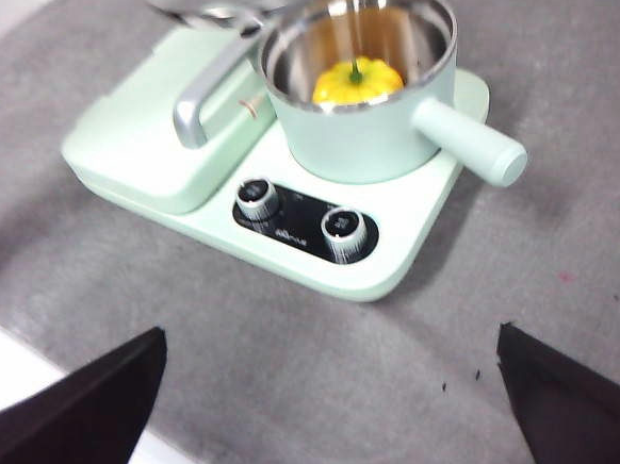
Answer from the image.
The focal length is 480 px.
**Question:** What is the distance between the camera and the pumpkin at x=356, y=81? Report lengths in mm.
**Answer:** 394

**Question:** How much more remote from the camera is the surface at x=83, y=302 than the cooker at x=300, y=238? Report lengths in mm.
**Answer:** 84

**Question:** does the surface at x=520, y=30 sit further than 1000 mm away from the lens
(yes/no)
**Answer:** no

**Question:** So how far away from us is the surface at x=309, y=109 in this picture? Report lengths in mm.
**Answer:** 346

